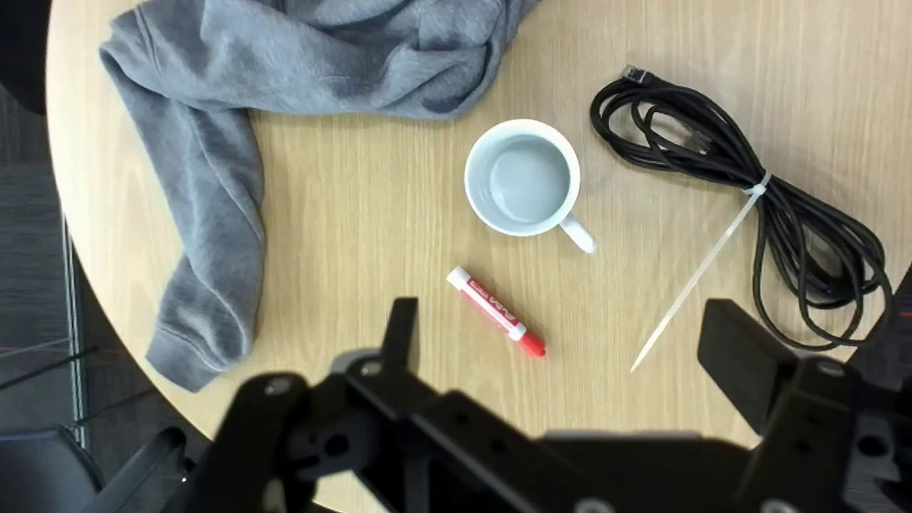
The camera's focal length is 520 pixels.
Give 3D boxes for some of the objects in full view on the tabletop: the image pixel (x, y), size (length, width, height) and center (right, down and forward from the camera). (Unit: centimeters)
white mug: [522, 177], [11.2, 9.3, 8.9], [6.3, -5.7, 46.3] cm

